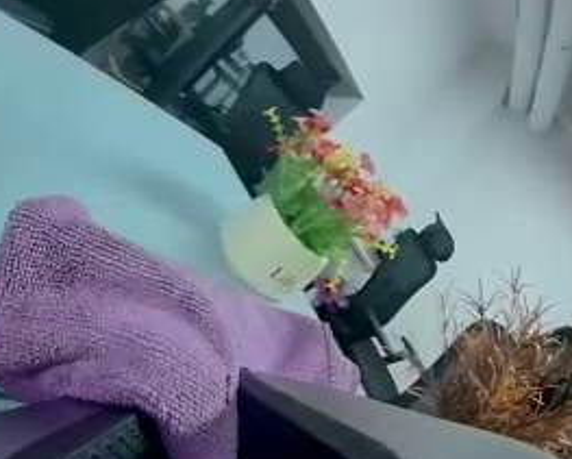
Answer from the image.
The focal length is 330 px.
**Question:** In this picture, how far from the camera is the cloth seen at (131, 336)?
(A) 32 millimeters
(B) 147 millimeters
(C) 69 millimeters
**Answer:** C

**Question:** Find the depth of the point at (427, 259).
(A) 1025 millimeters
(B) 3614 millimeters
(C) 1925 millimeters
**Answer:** C

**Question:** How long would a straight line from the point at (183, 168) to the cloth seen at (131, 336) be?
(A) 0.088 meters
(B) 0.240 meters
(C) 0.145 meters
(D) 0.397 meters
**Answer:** D

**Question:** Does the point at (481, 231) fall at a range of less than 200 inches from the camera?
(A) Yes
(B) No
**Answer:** A

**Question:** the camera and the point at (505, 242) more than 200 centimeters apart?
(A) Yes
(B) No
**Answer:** A

